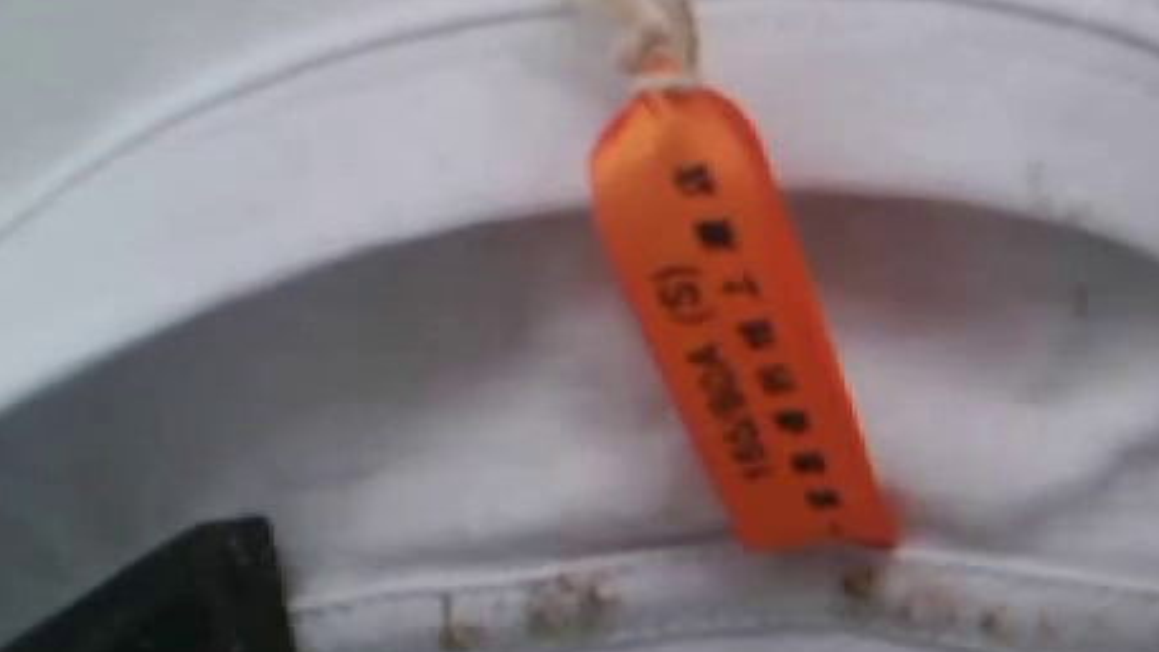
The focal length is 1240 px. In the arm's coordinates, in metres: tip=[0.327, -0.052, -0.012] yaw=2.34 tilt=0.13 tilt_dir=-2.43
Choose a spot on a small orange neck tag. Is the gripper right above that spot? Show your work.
Small orange neck tag: pixel (726, 323)
Where the gripper would land: (775, 582)
Gap right in the image ≈ -0.005 m
Gap up in the image ≈ 0.031 m
Image right, in the arm's axes = (cos(yaw), sin(yaw)) = (cos(2.34), sin(2.34)) = (-0.696, 0.718)
Image up, in the arm's axes = (-sin(yaw), cos(yaw)) = (-0.718, -0.696)
Move = gap right × image right + gap up × image up = -0.005 × (-0.696, 0.718) + 0.031 × (-0.718, -0.696) = (-0.019, -0.025) m
New position = tip + move = (0.327, -0.052) + (-0.019, -0.025) = (0.308, -0.077) m
Length of the move = √((-0.019)² + (-0.025)²) = 0.031 m
Lined up (within 0.02 m)? 0.031 ≥ 0.02, so no
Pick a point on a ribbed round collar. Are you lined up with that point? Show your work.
Ribbed round collar: pixel (1096, 97)
Where the gripper would land: (775, 582)
Gap right in the image ≈ 0.028 m
Gap up in the image ≈ 0.048 m
Image right, in the arm's axes = (cos(yaw), sin(yaw)) = (cos(2.34), sin(2.34)) = (-0.696, 0.718)
Image up, in the arm's axes = (-sin(yaw), cos(yaw)) = (-0.718, -0.696)
Move = gap right × image right + gap up × image up = 0.028 × (-0.696, 0.718) + 0.048 × (-0.718, -0.696) = (-0.054, -0.013) m
New position = tip + move = (0.327, -0.052) + (-0.054, -0.013) = (0.273, -0.065) m
Length of the move = √((-0.054)² + (-0.013)²) = 0.056 m
Lined up (within 0.02 m)? 0.056 ≥ 0.02, so no
